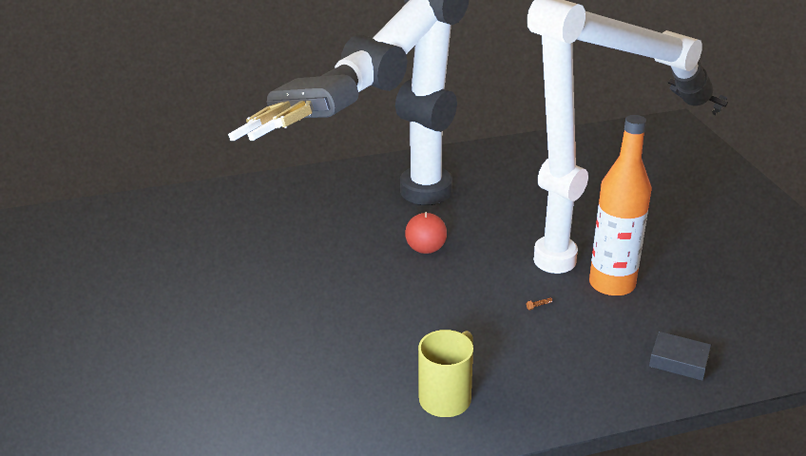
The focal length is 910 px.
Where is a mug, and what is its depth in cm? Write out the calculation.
Location: (446, 381)
Edge pixels: (445, 330), (445, 416)
Apparent span = 416 - 330 = 86 px
Real span ≈ 11.9 cm
Depth = focal length × real span / apparent span = 910 × 11.9 / 86 = 125.9 cm
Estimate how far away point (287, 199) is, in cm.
174.1
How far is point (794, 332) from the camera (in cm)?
140.1
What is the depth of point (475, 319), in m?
1.44
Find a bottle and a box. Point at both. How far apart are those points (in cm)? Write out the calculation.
Bottle: pixel (622, 216), depth ≈ 139.7 cm
Box: pixel (680, 355), depth ≈ 132.7 cm
Difference across the image ≈ 21.5 cm
Depth difference = 139.7 - 132.7 = 7.0 cm
Distance = √(difference across the image² + depth difference²) = √(21.5² + 7.0²) = 22.6 cm
